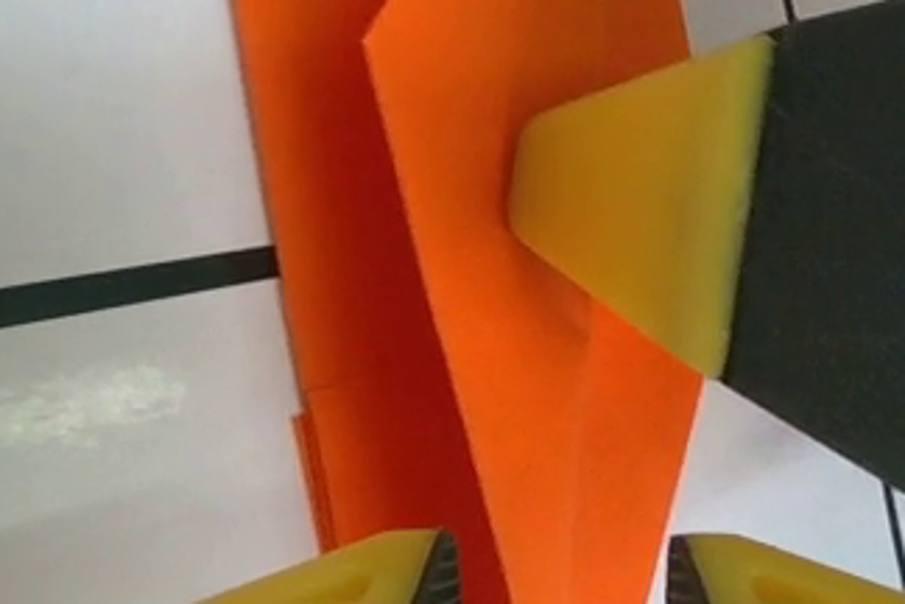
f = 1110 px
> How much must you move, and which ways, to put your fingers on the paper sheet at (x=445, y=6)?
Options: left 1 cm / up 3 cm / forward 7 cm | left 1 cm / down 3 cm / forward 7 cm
left 1 cm / up 3 cm / forward 7 cm
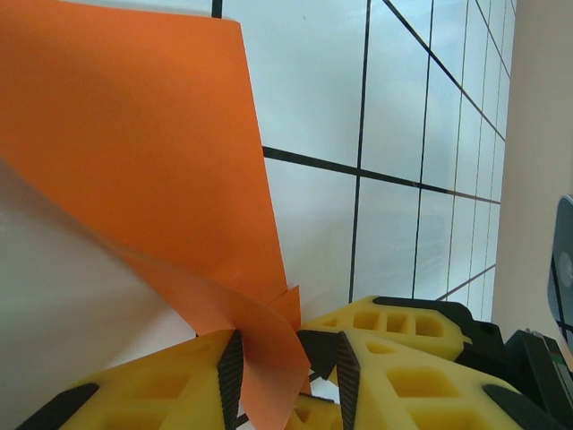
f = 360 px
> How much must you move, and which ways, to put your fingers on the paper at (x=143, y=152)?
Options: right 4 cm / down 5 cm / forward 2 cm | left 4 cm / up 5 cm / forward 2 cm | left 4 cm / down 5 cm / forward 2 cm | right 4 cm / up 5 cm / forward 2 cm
left 4 cm / up 5 cm / forward 2 cm
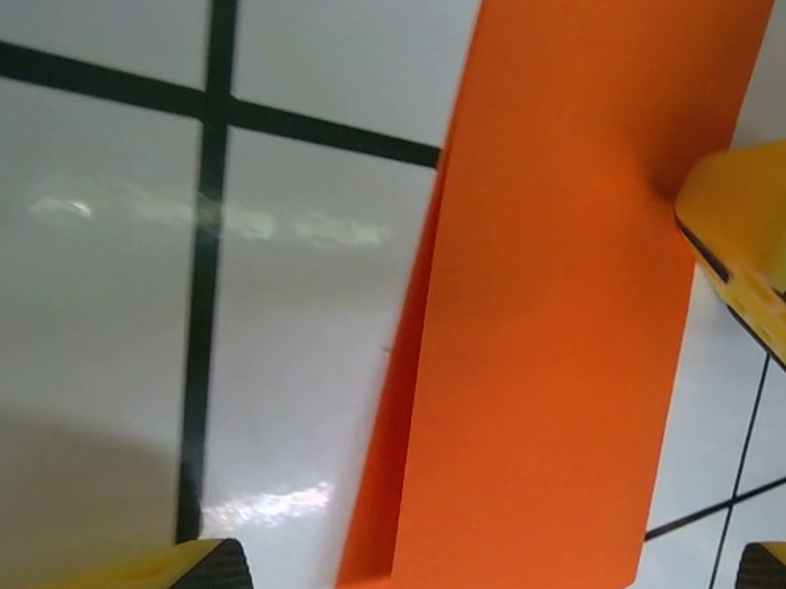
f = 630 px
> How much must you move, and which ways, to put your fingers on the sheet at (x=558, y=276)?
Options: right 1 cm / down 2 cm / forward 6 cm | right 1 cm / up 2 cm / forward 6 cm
right 1 cm / up 2 cm / forward 6 cm
